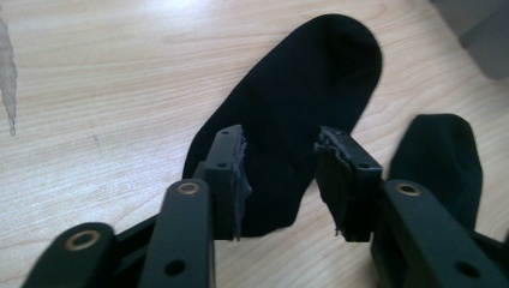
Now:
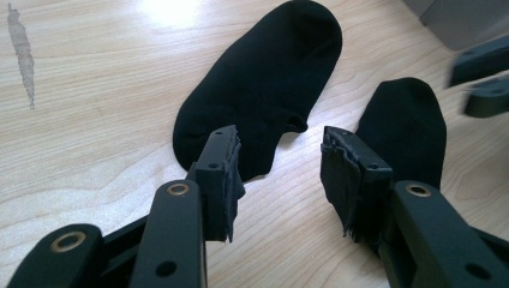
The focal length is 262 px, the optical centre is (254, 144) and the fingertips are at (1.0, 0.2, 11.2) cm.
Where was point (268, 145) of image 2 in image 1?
[294, 197]
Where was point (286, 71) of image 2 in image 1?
[315, 99]
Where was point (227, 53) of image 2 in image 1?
[251, 74]
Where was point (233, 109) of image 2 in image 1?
[254, 147]
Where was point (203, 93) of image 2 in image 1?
[221, 124]
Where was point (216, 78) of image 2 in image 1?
[236, 104]
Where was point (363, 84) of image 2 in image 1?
[396, 116]
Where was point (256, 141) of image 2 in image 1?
[280, 192]
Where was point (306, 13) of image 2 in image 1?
[343, 33]
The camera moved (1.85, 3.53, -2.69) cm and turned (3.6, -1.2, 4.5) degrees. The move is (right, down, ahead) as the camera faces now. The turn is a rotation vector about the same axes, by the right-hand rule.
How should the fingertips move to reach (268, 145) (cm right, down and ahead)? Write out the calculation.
Match in image 1: (294, 197)
Lens distortion: small
Corrected for the turn = (294, 197) rotated by (-3.6, 1.2, -4.5) degrees = (305, 211)
Shift in y = 211 - 145 = 66 px
Pixels from centre = 211 - 144 = 67 px
Depth = (focal length * move down - pixels from centre * move ahead) / shift = (262 * 3.53 - 67 * (-2.69)) / 66 = (924.86 - (-180.23)) / 66 = 1105.09 / 66 = 16.7 cm
Right of the camera = (x - centre x) * depth / focal length = (268 - 254) * 16.7 / 262 = 0.9 cm
Down from the camera = (y - centre y) * depth / focal length = (145 - 144) * 16.7 / 262 = 0.1 cm
Offset = (right, down, depth) - fingertips = (0.9, 0.1, 16.7) - (1.0, 0.2, 11.2) = (-0.1, -0.1, 5.5) cm
Is that point where the fingertips would close? no
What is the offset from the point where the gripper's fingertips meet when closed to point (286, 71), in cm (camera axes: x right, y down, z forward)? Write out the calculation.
Match in image 1: (315, 99)
Lens distortion: small
Corrected for the turn = (315, 99) rotated by (-3.6, 1.2, -4.5) degrees = (317, 111)
Shift in y = 111 - 71 = 40 px
Pixels from centre = 111 - 144 = -33 px
Depth = (focal length * move down - pixels from centre * move ahead) / shift = (262 * 3.53 - (-33) * (-2.69)) / 40 = (924.86 - 88.77) / 40 = 836.09 / 40 = 20.9 cm
Right of the camera = (x - centre x) * depth / focal length = (286 - 254) * 20.9 / 262 = 2.6 cm
Down from the camera = (y - centre y) * depth / focal length = (71 - 144) * 20.9 / 262 = -5.8 cm
Offset = (right, down, depth) - fingertips = (2.6, -5.8, 20.9) - (1.0, 0.2, 11.2) = (1.6, -6.0, 9.7) cm
Is that point where the fingertips would close? no
